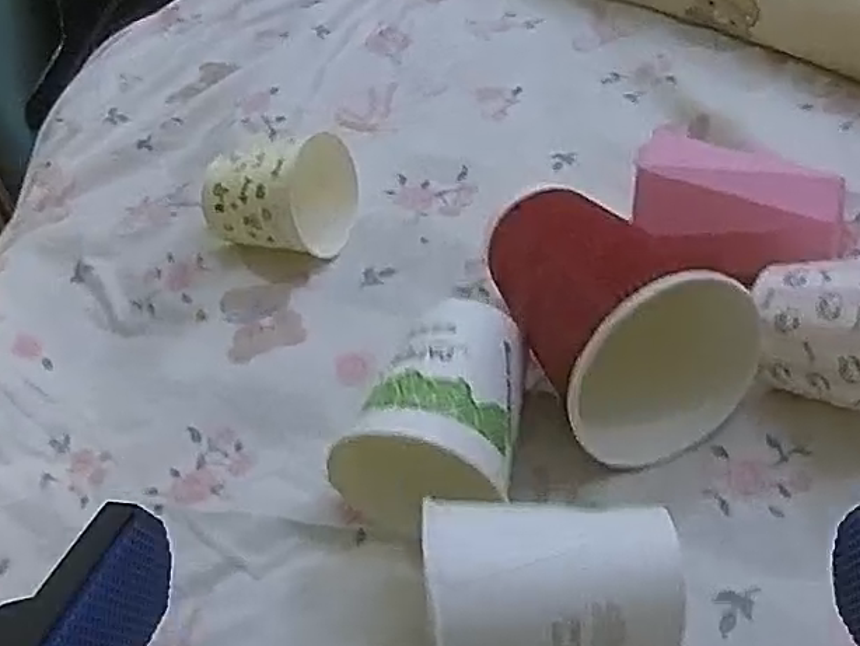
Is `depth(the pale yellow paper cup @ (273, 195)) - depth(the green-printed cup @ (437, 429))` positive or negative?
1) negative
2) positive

2

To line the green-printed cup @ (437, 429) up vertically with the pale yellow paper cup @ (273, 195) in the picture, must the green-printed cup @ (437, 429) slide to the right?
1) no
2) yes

1

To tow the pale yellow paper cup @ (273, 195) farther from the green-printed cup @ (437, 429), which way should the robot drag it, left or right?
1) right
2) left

2

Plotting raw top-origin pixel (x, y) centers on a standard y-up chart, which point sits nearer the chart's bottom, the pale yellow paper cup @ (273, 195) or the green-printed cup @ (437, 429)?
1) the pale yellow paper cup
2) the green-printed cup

1

